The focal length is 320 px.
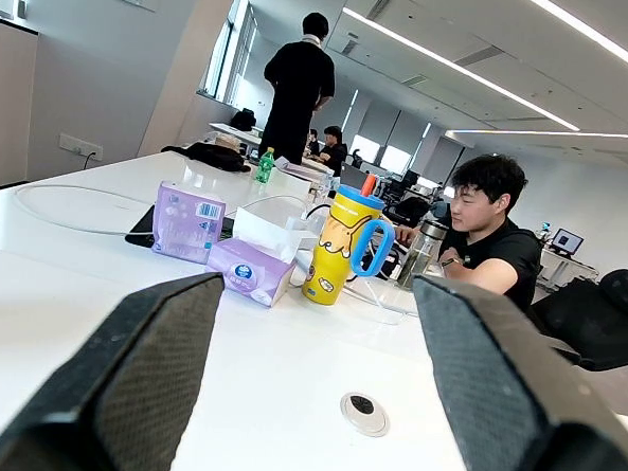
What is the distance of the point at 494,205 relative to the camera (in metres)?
1.071

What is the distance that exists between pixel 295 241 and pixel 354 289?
243mm

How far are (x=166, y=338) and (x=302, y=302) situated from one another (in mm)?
493

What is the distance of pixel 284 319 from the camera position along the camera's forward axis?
0.476m

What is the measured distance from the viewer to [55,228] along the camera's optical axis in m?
0.481

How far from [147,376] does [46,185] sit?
723mm

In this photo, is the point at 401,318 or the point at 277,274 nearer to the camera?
the point at 277,274

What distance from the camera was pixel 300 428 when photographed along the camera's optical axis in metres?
0.301

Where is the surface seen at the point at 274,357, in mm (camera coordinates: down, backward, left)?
(151, -387, 49)

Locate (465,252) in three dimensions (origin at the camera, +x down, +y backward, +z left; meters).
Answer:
(0.064, -1.186, -0.559)

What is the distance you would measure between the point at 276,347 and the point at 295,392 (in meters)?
0.073

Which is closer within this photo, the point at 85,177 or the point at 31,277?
the point at 31,277

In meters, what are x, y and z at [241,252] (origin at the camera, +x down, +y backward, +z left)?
(0.027, -0.494, 0.111)

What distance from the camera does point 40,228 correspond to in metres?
0.466

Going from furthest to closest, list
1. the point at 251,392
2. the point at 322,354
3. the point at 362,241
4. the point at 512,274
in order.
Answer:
the point at 512,274 > the point at 362,241 > the point at 322,354 > the point at 251,392

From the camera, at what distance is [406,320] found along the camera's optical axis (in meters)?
0.645

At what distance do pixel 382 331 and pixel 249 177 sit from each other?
105.6cm

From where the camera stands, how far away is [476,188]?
1.072 m

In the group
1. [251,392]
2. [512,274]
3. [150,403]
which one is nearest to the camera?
[150,403]

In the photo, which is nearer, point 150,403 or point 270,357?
point 150,403

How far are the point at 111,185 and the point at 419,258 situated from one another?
739 millimetres

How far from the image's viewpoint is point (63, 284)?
37.1cm

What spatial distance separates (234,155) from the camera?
1.432m
